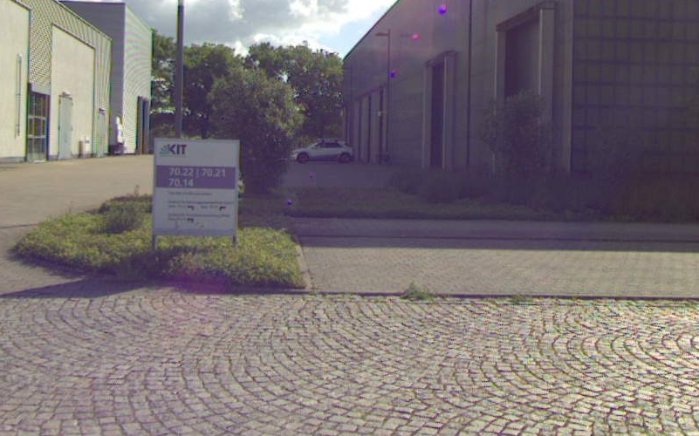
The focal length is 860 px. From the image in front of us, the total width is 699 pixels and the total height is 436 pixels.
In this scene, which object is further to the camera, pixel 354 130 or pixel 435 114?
pixel 354 130

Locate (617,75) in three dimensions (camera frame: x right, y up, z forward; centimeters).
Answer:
(737, 377, 2350)

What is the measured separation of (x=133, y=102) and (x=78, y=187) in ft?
201

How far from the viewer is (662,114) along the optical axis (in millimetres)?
23708

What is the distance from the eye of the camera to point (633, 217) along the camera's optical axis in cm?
1529

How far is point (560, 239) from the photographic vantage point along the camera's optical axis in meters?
12.1

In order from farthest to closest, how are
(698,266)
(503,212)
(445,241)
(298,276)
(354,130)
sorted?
(354,130)
(503,212)
(445,241)
(698,266)
(298,276)

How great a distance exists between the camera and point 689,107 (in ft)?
64.2

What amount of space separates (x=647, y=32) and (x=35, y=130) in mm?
32635

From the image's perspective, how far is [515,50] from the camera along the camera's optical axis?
29091 millimetres

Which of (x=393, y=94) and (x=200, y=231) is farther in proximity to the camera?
(x=393, y=94)

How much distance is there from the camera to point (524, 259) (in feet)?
32.1

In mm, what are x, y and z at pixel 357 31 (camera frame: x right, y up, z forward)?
(681, 15380, 72780)

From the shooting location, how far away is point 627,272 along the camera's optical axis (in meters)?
9.29

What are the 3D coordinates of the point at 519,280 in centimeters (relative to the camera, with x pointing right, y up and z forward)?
(167, -58, 860)

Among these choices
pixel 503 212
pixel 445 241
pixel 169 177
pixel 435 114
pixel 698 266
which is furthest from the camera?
pixel 435 114

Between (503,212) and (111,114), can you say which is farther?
(111,114)

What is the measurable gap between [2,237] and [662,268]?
25.4 ft

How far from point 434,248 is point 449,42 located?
2812 cm

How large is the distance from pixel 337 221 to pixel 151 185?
4603 millimetres

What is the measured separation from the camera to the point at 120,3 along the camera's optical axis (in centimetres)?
6928

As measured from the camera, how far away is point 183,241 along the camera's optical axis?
29.1ft

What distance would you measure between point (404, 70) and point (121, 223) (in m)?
40.6
